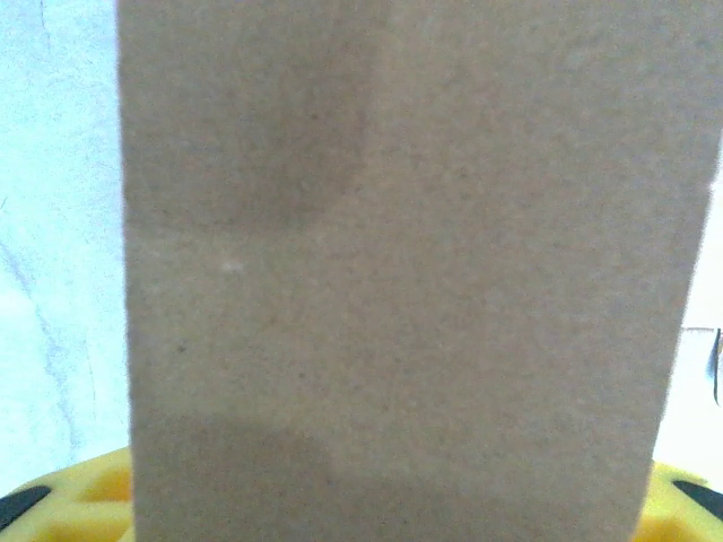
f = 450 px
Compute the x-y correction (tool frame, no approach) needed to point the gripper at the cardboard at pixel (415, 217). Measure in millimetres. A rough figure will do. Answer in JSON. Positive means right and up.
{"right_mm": 5, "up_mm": 59}
